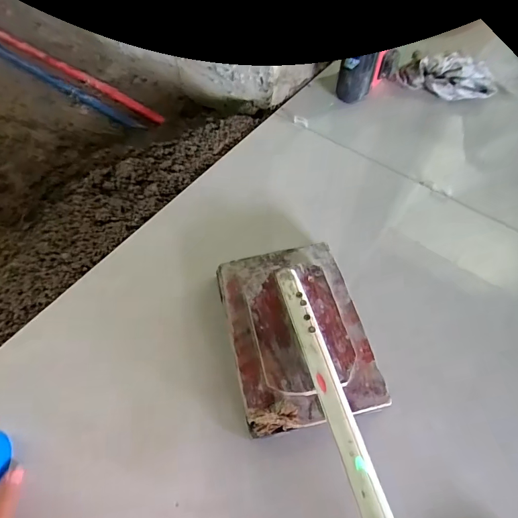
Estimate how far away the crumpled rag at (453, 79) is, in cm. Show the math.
Endpoints: (396, 75), (494, 79)
True span ≈ 18.5 cm
Span in pixels = sqrt((494 - 396)^2 + (79 - 75)^2) = 98 px
Focal length ≈ 380 px
Distance = focal length * true span / span in pixels = 380 * 18.5 / 98 = 71.7 cm
